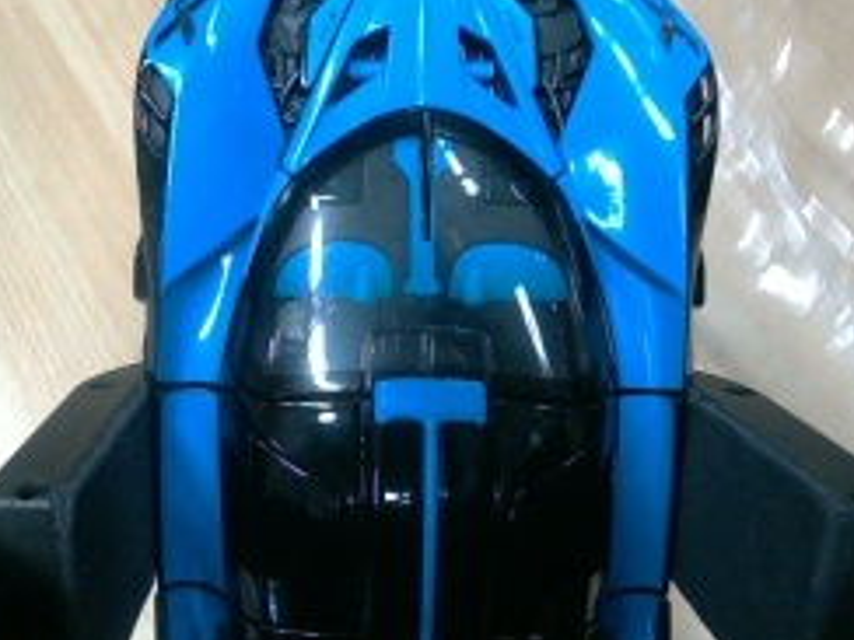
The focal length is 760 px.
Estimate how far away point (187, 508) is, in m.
0.080
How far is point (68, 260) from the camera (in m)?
0.210
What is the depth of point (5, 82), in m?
0.239
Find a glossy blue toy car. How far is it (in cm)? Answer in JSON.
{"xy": [428, 127], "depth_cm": 7.7}
